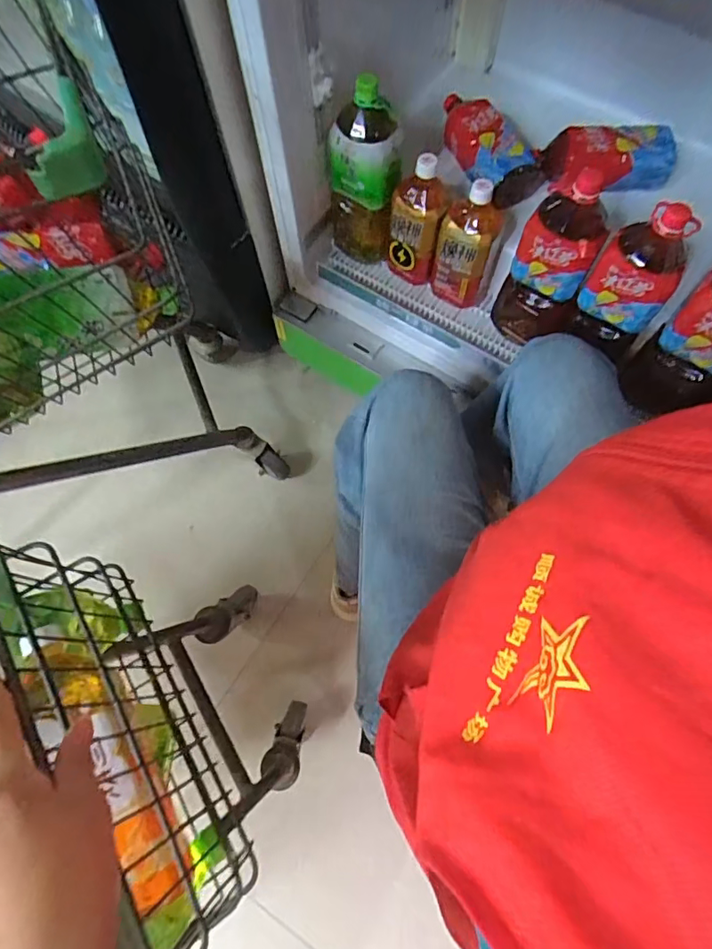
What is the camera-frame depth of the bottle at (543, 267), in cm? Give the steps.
Opposite edges: (599, 170), (512, 341)
True size across the line of sight ≈ 28.7 cm
Size in the image = sqrt((599 - 512)^2 + (341 - 170)^2) = 192 px
Focal length ≈ 520 px
Depth = focal length * true size / size in the image = 520 * 28.7 / 192 = 77.7 cm
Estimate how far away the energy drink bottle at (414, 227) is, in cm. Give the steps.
Opposite edges: (433, 153), (400, 278)
True size across the line of sight ≈ 21.6 cm
Size in the image = sqrt((433 - 400)^2 + (278 - 153)^2) = 129 px
Depth = focal length * true size / size in the image = 520 * 21.6 / 129 = 87.1 cm
